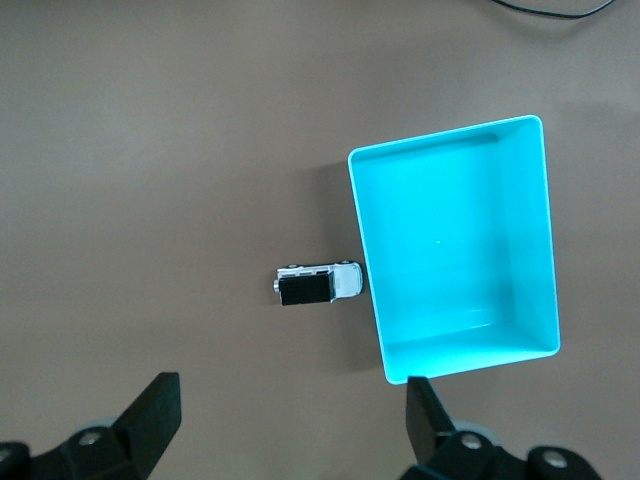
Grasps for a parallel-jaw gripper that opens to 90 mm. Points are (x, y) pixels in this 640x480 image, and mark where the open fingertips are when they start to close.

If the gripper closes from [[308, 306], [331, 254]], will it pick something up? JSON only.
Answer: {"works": true}

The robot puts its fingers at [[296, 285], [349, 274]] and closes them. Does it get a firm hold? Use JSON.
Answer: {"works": false, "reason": "too_narrow"}

